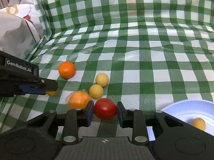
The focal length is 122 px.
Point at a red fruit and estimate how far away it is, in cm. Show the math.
Location: (105, 108)
Edges: (105, 98), (105, 120)
Apparent size = 120 - 98 = 22 px
True size ≈ 2.5 cm
Distance = focal length * true size / apparent size = 122 * 2.5 / 22 = 13.9 cm
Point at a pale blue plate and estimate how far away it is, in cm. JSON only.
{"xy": [187, 109], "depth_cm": 15.2}
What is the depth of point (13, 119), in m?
0.203
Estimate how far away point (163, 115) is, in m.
0.081
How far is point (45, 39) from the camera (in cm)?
43.4
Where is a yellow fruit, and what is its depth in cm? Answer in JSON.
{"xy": [198, 124], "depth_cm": 12.5}
